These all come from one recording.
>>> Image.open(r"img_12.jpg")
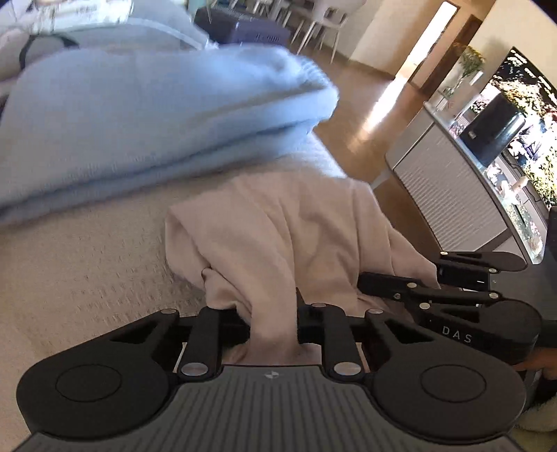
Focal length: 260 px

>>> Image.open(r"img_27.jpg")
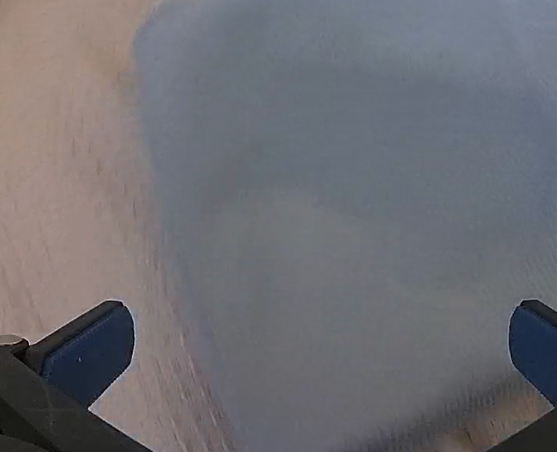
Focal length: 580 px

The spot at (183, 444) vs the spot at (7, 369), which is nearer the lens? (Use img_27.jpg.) spot at (7, 369)
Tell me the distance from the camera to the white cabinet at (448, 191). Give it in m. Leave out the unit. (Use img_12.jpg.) 0.655
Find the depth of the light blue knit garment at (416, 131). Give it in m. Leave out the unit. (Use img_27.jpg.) 0.200
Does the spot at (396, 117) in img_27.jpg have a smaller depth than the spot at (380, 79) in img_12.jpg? Yes
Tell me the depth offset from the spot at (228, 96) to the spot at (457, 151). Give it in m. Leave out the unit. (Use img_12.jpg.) 0.422
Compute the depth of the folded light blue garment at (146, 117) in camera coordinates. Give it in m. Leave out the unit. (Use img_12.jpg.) 0.153
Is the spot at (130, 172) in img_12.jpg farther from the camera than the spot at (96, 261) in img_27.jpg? No
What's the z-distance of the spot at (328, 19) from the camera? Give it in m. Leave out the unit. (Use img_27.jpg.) 0.198
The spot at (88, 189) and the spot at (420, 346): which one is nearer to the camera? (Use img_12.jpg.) spot at (420, 346)
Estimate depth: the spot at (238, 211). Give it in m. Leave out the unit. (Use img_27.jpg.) 0.198
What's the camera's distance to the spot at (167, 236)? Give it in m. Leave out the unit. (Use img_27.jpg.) 0.201
